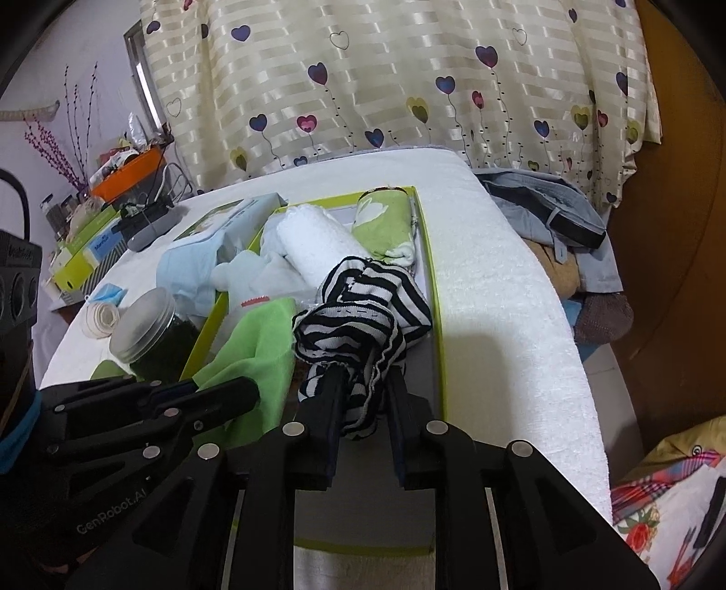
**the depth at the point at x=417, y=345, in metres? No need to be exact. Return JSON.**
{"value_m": 0.15}

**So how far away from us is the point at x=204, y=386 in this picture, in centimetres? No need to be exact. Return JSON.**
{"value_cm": 12}

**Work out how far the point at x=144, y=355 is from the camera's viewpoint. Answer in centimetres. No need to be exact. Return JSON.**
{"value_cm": 15}

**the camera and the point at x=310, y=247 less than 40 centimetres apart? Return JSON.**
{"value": true}

